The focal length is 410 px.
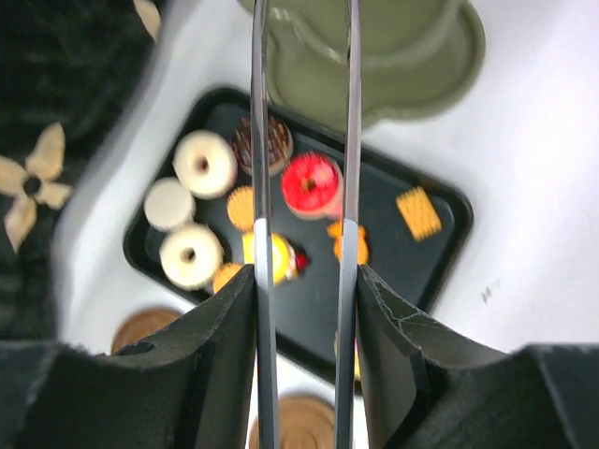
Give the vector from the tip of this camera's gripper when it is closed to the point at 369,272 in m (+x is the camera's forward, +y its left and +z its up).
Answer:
(-0.019, -0.020, 0.002)

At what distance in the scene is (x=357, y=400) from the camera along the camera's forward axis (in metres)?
0.426

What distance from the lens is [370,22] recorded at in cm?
33.6

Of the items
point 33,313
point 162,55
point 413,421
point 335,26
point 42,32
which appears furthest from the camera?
point 162,55

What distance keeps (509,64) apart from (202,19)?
0.375 meters

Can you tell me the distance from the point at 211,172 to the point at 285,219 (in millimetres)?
98

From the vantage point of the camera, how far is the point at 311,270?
45.2cm

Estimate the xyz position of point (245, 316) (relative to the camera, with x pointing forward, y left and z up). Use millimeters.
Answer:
(108, 14, -25)

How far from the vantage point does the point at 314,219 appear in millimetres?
458

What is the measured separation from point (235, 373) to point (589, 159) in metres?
0.466

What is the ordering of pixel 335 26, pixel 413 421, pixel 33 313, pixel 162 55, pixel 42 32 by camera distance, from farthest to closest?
1. pixel 162 55
2. pixel 33 313
3. pixel 42 32
4. pixel 335 26
5. pixel 413 421

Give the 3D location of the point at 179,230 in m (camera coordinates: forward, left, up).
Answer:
(0.458, 0.134, -0.007)

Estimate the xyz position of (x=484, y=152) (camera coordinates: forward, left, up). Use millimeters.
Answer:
(436, -202, 78)

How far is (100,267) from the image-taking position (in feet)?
1.635

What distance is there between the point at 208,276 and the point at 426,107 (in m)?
0.302

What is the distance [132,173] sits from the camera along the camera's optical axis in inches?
19.97

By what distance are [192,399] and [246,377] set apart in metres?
0.049

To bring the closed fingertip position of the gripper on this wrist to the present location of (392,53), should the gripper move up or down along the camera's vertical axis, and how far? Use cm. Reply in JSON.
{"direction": "up", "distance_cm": 15.5}

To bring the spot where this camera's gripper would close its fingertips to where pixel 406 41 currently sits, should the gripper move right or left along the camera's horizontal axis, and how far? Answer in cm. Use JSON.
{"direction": "right", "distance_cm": 8.5}

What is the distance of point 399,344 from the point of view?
0.075m

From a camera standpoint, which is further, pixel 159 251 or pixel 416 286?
pixel 159 251

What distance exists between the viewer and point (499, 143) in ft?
1.424

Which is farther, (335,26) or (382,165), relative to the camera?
(382,165)

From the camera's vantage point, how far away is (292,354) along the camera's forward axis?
0.426 metres

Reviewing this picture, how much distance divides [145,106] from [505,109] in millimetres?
430

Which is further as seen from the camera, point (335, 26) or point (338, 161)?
point (338, 161)

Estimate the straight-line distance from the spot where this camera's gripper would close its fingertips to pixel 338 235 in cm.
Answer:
29.9
